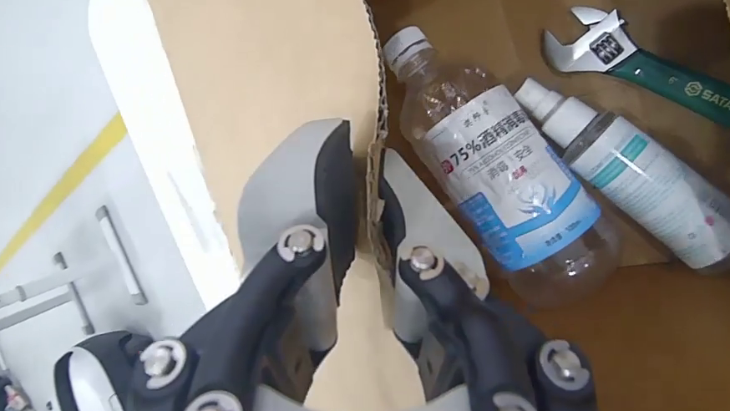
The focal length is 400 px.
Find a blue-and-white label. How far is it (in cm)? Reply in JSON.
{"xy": [497, 167], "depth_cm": 21.4}
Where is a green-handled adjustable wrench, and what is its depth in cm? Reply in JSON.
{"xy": [604, 48], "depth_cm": 23.3}
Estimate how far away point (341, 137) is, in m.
0.11
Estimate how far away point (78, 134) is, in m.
1.84
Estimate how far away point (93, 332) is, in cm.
204.1
